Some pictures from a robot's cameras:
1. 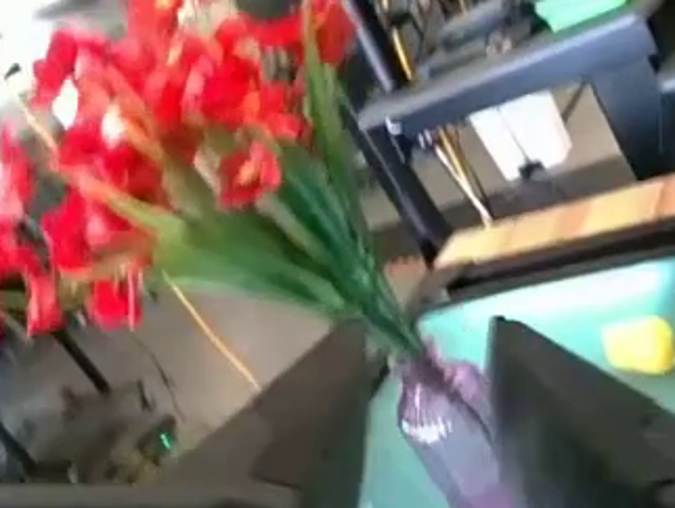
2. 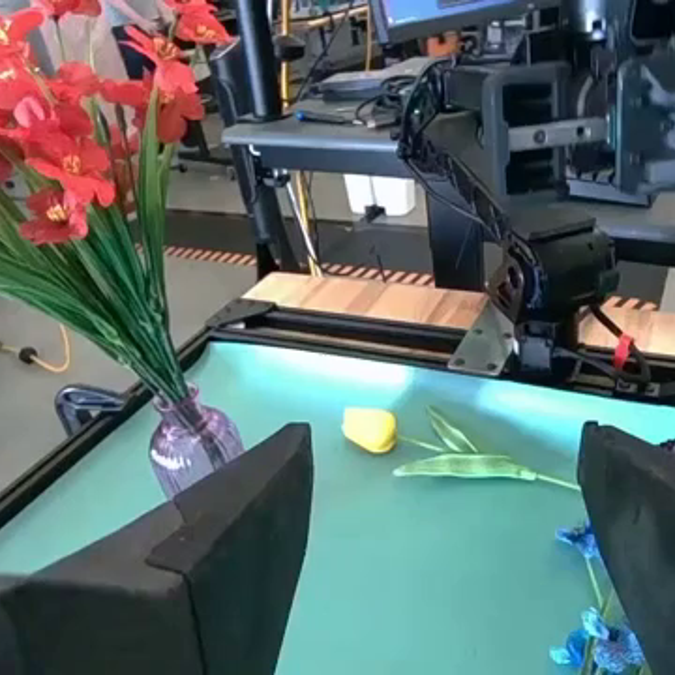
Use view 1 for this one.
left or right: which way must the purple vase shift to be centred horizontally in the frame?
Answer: left
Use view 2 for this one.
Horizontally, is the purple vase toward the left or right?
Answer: left
